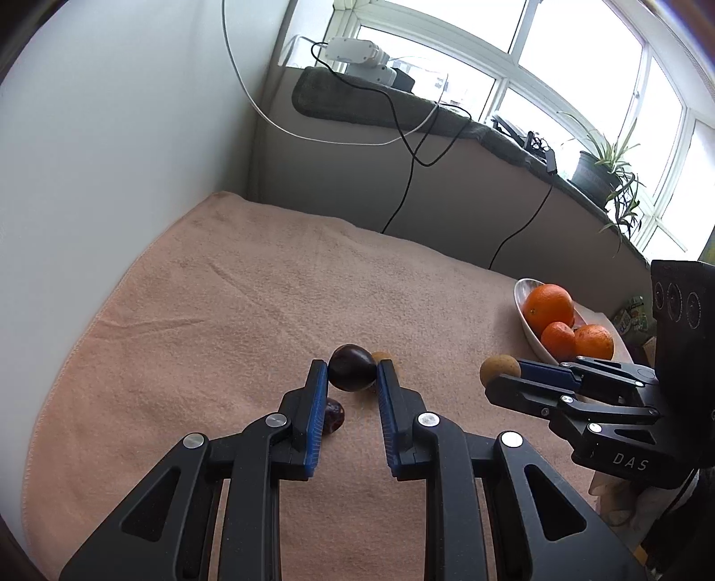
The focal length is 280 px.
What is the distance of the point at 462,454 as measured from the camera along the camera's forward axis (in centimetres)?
6.2

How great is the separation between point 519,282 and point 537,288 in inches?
1.47

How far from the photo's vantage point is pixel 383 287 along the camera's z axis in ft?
0.89

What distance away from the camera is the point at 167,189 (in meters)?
0.21

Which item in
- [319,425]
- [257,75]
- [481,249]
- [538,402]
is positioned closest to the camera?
[319,425]

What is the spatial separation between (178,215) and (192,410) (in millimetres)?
213

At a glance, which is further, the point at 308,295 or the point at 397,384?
the point at 308,295

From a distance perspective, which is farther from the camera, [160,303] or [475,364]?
[475,364]

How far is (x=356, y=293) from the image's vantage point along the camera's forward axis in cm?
25.4

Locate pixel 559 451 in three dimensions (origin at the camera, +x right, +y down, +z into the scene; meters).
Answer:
(0.192, 0.143, 0.169)

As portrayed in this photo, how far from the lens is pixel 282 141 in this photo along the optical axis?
0.40 m

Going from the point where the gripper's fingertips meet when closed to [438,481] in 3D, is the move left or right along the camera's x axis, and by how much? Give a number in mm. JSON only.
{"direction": "right", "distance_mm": 22}

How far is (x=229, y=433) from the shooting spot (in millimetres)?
131

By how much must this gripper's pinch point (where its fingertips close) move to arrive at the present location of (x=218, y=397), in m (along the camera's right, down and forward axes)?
(-0.081, 0.027, 0.015)

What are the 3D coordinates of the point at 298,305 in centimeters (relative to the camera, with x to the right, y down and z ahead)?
(-4.4, 0.7, 22.2)

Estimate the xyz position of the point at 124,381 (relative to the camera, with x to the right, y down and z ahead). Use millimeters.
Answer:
(-146, 54, 125)

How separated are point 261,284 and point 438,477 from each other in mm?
206

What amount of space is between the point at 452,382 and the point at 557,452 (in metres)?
0.13

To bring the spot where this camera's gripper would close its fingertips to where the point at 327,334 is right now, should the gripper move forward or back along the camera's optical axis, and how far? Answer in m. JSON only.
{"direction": "forward", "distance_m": 0.078}

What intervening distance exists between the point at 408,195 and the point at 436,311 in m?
0.26

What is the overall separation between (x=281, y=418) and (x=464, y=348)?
0.678ft

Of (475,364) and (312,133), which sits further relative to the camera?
(312,133)

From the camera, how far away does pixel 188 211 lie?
0.869 ft

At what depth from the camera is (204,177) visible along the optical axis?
276 mm

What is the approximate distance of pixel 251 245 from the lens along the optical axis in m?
0.26

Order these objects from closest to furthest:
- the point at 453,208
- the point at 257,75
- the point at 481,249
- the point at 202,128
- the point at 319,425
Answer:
the point at 319,425
the point at 202,128
the point at 257,75
the point at 453,208
the point at 481,249

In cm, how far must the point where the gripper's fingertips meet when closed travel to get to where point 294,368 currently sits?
6.3
